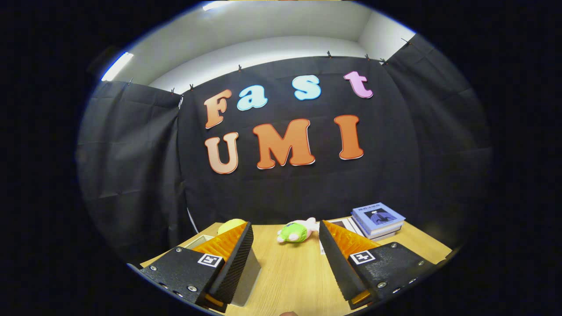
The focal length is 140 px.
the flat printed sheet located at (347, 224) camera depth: 56.2 cm
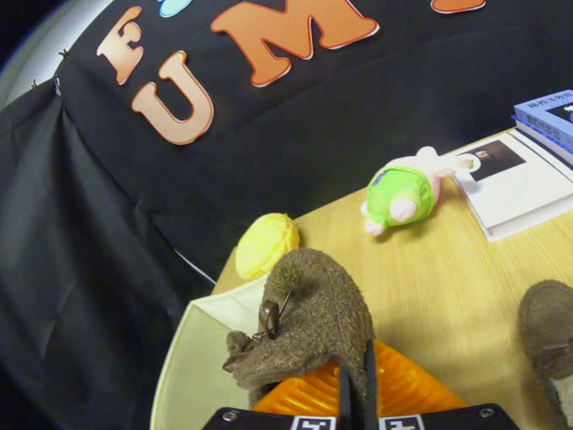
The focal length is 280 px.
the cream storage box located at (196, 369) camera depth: 31.4 cm
